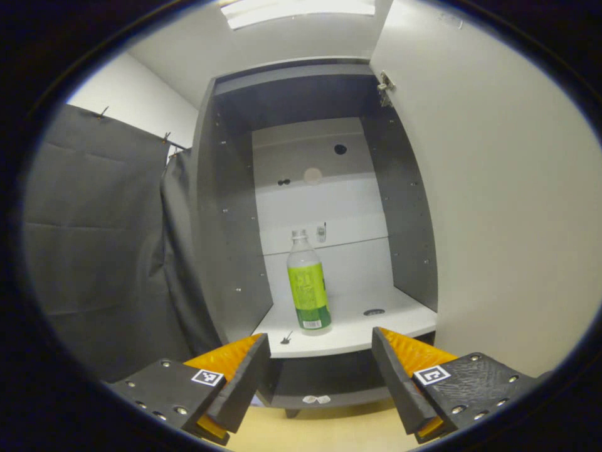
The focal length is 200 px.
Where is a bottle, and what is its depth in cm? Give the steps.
Location: (304, 264)
Endpoints: (290, 282), (323, 277)
Span in the image = √((323 − 290)² + (282 − 277)²) = 33 px
Real span ≈ 5.8 cm
Distance = focal length × real span ÷ span in the image = 200 × 5.8 ÷ 33 = 35.2 cm
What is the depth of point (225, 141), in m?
0.382
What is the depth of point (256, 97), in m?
0.370
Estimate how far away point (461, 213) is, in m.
0.209
